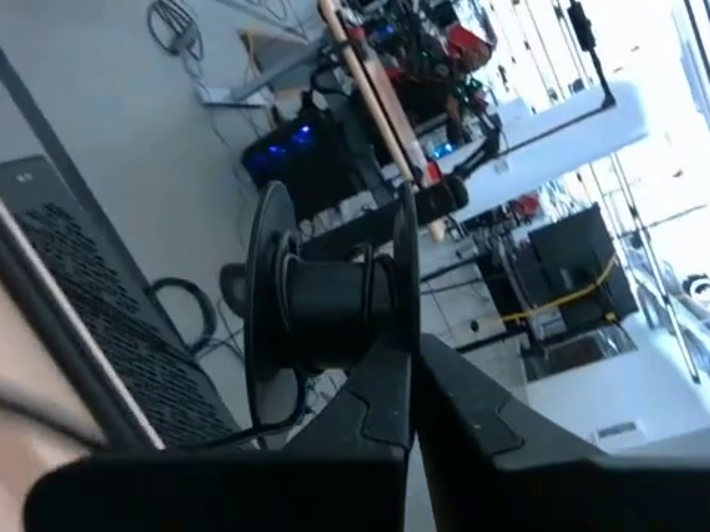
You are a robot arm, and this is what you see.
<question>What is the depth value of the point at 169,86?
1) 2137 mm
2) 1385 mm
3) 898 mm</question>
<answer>1</answer>
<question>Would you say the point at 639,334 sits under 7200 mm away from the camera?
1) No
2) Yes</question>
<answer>2</answer>
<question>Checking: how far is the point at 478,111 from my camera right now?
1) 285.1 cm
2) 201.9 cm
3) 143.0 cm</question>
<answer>1</answer>
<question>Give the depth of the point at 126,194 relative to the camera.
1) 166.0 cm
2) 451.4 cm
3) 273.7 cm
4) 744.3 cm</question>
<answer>1</answer>
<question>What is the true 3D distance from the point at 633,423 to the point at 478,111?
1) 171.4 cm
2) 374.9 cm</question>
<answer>2</answer>
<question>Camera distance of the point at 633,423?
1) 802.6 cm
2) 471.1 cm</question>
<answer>2</answer>
